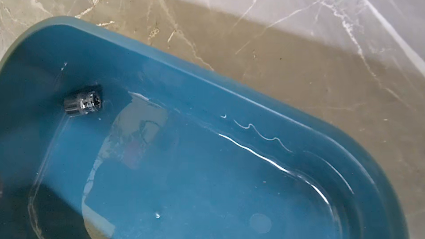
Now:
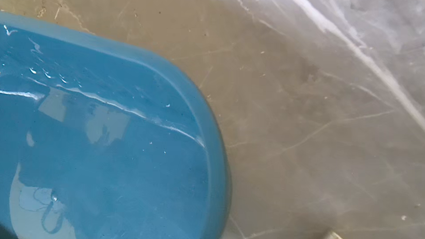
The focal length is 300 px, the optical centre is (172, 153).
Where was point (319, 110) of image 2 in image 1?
out of view
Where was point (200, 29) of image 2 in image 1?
[322, 84]
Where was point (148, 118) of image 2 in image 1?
[262, 159]
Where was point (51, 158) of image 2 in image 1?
[154, 176]
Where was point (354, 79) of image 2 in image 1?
out of view
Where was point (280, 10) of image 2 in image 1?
[410, 83]
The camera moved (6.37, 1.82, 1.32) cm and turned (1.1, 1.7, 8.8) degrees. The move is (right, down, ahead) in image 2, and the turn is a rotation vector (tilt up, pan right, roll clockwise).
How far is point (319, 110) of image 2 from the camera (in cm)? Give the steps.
Same point in image 1: out of view, so can't triangulate
Depth by eye ≈ 14.6 cm
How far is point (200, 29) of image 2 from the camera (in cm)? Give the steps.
Same point in image 1: (322, 84)
Lens distortion: small, but non-square pixels can throw off triangulation
Depth by eye ≈ 17.5 cm
